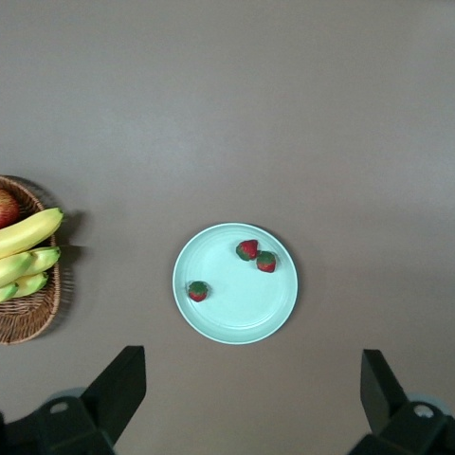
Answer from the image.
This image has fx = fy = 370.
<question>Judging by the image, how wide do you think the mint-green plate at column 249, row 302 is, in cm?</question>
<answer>I'd put it at 20.1 cm.</answer>
